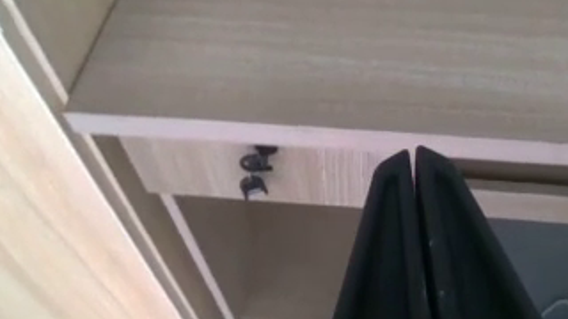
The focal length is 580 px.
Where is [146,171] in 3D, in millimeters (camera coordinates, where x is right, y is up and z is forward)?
(-143, -13, 635)

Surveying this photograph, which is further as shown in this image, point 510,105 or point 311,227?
point 311,227

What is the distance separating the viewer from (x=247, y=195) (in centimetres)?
59.5

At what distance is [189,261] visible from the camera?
2.826 feet

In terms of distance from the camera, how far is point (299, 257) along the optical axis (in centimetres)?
109.7

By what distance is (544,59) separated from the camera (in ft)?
1.75

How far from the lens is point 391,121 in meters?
0.51

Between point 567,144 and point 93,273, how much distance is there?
0.64 metres

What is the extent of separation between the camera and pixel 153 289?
2.778ft

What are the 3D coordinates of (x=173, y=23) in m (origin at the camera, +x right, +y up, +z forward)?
(-0.109, 0.135, 0.608)

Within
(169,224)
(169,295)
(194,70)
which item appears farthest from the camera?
(169,295)

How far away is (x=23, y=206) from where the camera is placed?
2.294ft

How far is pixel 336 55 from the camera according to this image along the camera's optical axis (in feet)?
1.83

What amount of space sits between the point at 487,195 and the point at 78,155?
410mm

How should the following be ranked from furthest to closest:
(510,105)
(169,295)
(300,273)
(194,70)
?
1. (300,273)
2. (169,295)
3. (194,70)
4. (510,105)

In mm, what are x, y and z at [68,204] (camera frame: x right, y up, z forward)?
(-240, -52, 684)

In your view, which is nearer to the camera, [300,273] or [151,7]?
[151,7]

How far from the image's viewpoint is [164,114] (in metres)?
0.54

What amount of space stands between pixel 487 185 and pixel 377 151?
0.13m

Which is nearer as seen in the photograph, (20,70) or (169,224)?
(20,70)

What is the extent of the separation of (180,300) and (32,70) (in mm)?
476

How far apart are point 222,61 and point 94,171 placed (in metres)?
0.19

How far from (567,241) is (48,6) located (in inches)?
42.73
